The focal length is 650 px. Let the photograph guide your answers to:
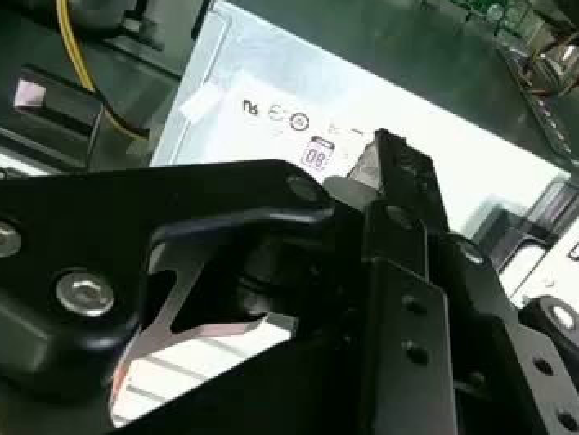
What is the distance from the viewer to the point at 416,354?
0.284ft

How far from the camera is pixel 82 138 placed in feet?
0.775

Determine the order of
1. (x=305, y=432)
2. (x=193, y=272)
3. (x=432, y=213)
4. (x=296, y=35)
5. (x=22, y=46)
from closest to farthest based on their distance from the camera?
1. (x=305, y=432)
2. (x=193, y=272)
3. (x=432, y=213)
4. (x=296, y=35)
5. (x=22, y=46)

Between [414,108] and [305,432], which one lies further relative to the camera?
[414,108]

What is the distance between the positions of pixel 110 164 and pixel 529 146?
16.4cm

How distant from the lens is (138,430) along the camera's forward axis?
0.068 meters

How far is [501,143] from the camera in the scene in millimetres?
215

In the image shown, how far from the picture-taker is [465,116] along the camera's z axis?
0.710 feet

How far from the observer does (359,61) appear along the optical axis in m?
0.213

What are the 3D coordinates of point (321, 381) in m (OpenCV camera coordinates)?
(0.004, 0.021, 0.084)

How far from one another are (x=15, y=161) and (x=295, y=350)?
176 millimetres

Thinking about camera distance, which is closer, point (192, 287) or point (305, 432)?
point (305, 432)

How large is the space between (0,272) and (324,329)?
0.145 feet

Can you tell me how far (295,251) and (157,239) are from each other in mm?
28

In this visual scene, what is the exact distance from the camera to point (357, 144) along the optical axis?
22.2 cm

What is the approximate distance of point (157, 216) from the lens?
0.095 metres

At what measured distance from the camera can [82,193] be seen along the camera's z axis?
0.094m

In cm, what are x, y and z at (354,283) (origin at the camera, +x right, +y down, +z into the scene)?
(1.0, 1.1, 10.4)

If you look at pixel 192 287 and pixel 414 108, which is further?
pixel 414 108

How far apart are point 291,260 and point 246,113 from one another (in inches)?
4.60

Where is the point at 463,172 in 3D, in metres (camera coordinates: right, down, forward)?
(0.061, -0.016, 0.223)

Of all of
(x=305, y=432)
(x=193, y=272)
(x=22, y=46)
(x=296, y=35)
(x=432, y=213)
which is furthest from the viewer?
(x=22, y=46)

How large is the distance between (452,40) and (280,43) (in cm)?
12.6
